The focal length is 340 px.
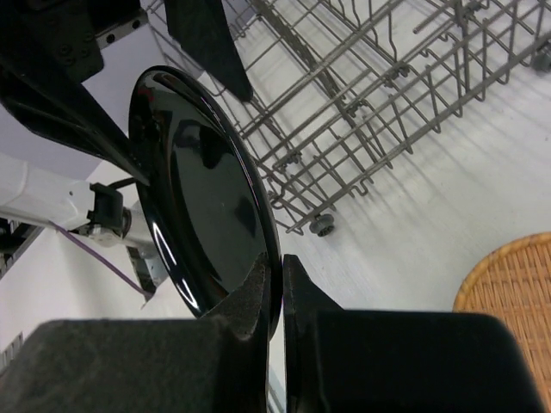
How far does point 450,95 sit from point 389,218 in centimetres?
18.0

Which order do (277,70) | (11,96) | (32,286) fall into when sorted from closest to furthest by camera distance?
(11,96), (277,70), (32,286)

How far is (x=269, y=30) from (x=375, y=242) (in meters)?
0.455

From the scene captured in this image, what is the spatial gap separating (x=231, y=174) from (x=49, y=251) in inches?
33.65

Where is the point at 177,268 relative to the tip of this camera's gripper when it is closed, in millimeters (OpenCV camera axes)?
(-66, 16, 78)

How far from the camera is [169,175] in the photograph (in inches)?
8.51

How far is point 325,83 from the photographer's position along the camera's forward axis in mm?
528

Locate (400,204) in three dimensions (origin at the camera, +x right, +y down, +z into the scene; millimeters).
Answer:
(154, -6, 431)

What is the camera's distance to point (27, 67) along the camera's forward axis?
0.477ft

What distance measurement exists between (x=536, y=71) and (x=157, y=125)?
0.438m

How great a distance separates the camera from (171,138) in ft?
0.653

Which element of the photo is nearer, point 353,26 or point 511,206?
point 511,206

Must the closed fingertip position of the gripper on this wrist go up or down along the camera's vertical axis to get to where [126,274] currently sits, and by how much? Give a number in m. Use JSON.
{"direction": "down", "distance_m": 0.104}

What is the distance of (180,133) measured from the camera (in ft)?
0.628

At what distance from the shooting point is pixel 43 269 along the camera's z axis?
81.3cm

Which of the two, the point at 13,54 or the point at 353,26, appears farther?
the point at 353,26

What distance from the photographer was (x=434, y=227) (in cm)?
40.4

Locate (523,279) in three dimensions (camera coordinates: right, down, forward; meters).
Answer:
(0.207, 0.060, 0.285)

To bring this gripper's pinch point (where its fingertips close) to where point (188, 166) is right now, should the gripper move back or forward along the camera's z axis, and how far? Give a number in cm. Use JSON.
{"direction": "forward", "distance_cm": 5.2}

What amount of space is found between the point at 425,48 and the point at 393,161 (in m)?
0.160

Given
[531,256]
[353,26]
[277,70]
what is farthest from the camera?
[277,70]

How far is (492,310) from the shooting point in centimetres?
28.9

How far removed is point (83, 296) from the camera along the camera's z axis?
2.308 feet

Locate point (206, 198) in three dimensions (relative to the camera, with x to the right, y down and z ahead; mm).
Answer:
(-43, -6, 199)

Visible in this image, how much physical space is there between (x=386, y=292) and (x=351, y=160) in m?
0.187

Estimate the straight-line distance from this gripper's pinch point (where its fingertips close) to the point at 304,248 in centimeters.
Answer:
33.8
